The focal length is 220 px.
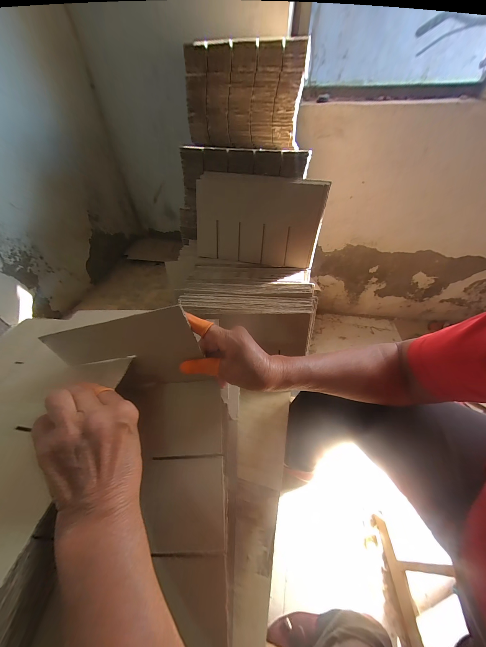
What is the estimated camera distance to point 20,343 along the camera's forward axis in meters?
0.34

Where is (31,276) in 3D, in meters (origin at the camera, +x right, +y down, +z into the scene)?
(-0.589, -0.131, 0.602)

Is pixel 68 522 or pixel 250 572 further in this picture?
pixel 250 572

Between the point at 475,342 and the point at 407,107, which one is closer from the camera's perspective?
the point at 475,342

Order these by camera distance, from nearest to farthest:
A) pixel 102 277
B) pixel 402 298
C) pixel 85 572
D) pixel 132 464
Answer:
pixel 85 572 → pixel 132 464 → pixel 102 277 → pixel 402 298

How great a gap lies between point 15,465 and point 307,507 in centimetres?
82.4

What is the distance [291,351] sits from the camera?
0.45 meters

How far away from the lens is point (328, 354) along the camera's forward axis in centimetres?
31.0

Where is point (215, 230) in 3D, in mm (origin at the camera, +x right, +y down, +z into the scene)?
(-69, -231, 534)

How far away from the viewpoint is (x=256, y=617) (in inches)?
10.50

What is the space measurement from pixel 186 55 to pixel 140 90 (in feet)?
1.19

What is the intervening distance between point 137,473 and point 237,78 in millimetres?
753

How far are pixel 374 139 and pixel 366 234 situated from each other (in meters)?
0.30

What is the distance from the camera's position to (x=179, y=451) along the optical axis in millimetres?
276

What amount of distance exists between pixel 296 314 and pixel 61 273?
0.73 meters

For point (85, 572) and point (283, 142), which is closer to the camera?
point (85, 572)

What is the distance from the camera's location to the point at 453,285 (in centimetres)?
91.2

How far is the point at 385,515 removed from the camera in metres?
0.55

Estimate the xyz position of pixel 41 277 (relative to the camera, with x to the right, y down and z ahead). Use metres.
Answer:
(-0.585, -0.133, 0.627)

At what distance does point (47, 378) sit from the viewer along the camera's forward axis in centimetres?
26.8

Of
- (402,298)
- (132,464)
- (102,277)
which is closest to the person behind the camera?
(132,464)

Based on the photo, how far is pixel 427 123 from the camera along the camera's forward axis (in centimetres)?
61.4

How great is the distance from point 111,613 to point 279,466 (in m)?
0.30
